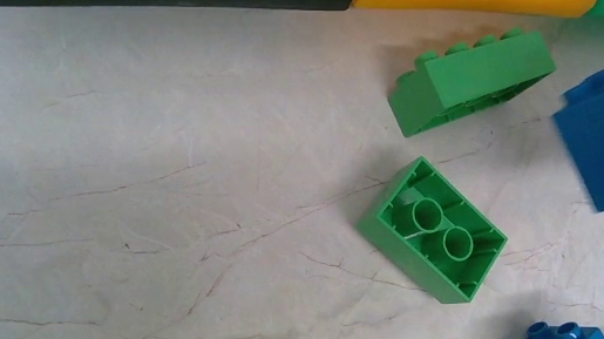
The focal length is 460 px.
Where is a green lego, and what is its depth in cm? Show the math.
Pixel: (420, 222)
Endpoints: (404, 270), (467, 200)
Size in the image = √((467 − 404)² + (270 − 200)²) = 94 px
Actual size ≈ 3.6 cm
Distance from the camera = focal length × actual size ÷ size in the image = 460 × 3.6 ÷ 94 = 17.6 cm
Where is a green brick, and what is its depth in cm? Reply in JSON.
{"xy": [449, 87], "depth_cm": 17.2}
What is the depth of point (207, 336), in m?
0.155
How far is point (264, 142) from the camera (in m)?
0.175
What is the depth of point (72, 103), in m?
0.153
